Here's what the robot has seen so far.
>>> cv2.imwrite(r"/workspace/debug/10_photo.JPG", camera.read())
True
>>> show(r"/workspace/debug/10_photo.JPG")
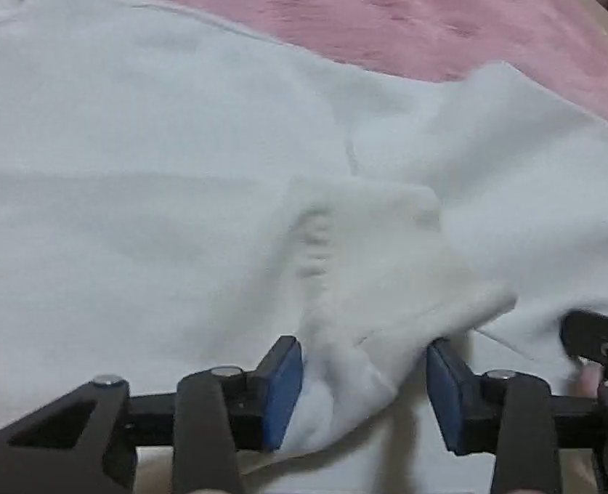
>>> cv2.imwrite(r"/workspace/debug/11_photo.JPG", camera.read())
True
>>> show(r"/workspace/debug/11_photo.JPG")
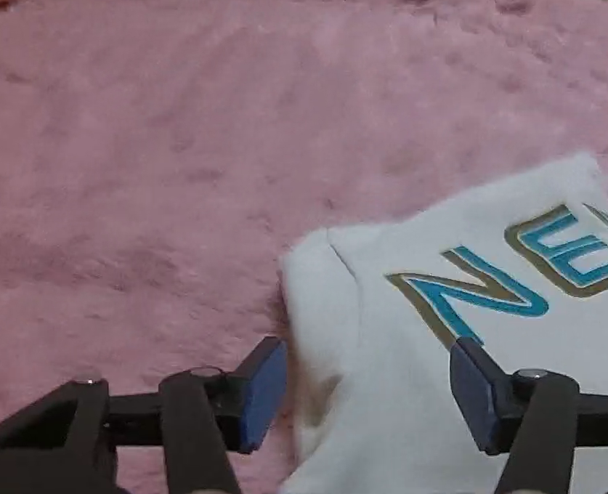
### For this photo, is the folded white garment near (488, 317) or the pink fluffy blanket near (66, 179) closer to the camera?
the folded white garment

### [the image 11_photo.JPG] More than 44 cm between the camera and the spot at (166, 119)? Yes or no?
yes

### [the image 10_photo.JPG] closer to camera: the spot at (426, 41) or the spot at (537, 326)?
the spot at (537, 326)

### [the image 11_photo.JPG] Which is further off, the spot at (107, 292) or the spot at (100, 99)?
the spot at (100, 99)

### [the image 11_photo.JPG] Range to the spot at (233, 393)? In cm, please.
11.0 cm

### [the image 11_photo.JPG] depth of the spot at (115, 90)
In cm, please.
67.0 cm

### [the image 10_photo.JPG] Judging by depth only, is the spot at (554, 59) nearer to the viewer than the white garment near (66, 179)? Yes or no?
no

